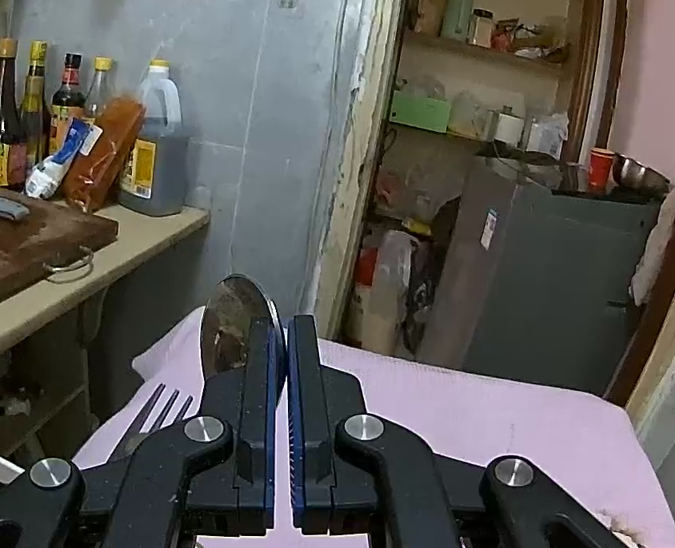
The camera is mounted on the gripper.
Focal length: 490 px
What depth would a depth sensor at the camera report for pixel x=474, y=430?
Looks like 43.2 cm.
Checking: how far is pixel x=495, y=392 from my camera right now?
The depth is 48.5 cm.
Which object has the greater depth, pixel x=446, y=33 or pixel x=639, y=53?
Pixel x=446, y=33 sits farther back.
